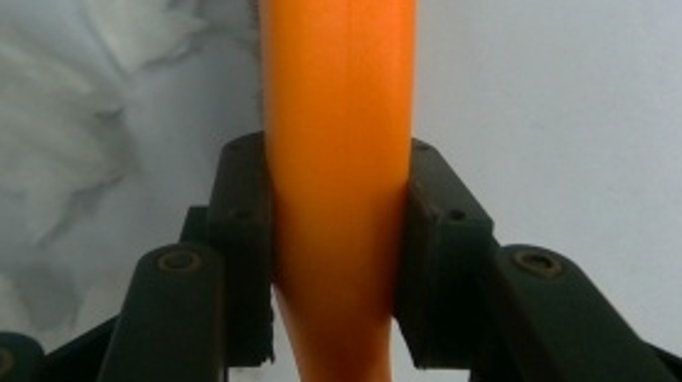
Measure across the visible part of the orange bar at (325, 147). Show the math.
Physical size ≈ 2.1 cm
Endpoints: (269, 147), (407, 147)
Size in pixels = 407 - 269 = 138 px
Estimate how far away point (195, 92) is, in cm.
14.4
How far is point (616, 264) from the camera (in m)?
0.18
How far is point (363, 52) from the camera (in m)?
0.08
